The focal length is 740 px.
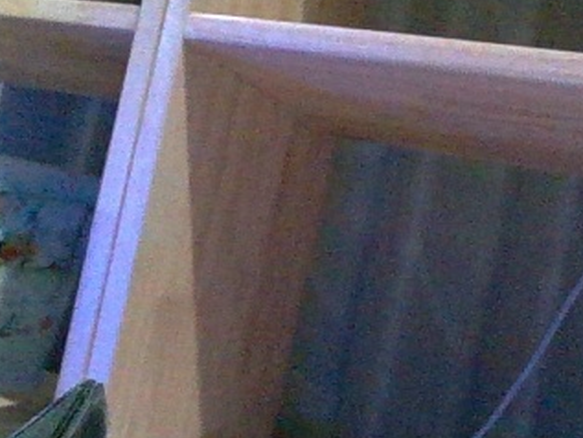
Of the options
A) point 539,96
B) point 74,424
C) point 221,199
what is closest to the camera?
point 74,424

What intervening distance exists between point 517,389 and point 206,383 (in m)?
0.34

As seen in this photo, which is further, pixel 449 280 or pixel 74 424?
pixel 449 280

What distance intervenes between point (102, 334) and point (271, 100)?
23.2 centimetres

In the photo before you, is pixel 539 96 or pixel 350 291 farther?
pixel 350 291

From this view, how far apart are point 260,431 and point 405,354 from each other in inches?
7.47

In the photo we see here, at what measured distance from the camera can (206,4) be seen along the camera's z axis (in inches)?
18.78

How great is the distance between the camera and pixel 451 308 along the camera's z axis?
0.78m

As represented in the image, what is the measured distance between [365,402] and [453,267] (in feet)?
0.59

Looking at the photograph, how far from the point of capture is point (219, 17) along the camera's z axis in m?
0.46

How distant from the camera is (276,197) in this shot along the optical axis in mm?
633

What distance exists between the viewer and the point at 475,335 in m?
0.77

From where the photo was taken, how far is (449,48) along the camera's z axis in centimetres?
39.7

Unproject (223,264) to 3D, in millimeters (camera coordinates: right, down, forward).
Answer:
(-51, 35, 566)

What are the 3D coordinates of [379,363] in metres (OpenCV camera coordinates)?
(0.099, 0.162, 0.810)

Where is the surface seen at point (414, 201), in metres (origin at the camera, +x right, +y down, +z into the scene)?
(0.138, -0.019, 0.815)

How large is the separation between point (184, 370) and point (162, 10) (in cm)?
25.5

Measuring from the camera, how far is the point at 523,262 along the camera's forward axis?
75.3cm

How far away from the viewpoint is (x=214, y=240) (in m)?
0.55

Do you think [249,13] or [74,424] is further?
[249,13]

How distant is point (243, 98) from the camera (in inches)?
21.50

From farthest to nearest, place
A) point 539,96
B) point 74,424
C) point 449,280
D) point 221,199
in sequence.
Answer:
point 449,280
point 221,199
point 539,96
point 74,424

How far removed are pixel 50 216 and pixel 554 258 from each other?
19.23 inches
